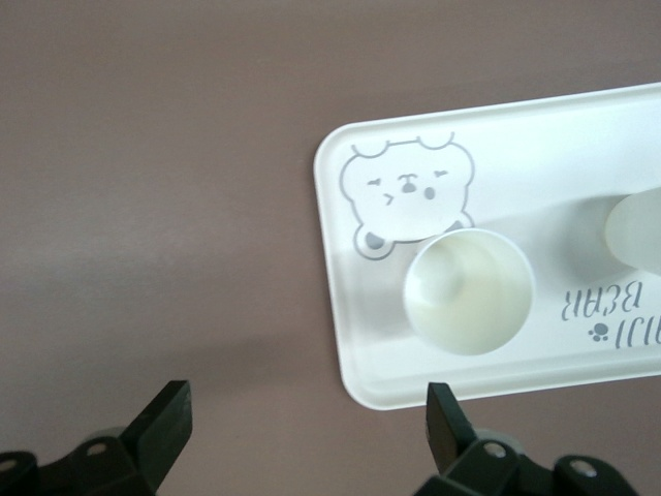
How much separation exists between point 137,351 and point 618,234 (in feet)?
1.257

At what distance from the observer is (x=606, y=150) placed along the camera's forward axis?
1.002ft

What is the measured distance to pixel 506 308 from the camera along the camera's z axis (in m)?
0.274

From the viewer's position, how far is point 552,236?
0.311m

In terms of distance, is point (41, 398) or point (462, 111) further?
point (41, 398)

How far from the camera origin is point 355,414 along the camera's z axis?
12.81 inches

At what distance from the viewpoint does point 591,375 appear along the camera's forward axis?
31.8 cm

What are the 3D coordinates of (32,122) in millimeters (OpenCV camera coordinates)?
(-235, -101, 310)

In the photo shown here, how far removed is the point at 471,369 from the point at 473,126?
0.624 feet

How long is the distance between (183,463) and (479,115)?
367 millimetres

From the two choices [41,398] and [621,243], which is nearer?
[621,243]

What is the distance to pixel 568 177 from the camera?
0.307 m

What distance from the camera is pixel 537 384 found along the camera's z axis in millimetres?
316

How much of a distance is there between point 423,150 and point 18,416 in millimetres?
393

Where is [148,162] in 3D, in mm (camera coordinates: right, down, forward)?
(-145, -70, 311)

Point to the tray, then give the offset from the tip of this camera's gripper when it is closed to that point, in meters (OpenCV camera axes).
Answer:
(515, 155), offset (0.150, -0.137, 0.142)

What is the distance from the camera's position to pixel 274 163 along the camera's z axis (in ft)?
1.019

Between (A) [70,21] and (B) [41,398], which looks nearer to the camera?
(A) [70,21]
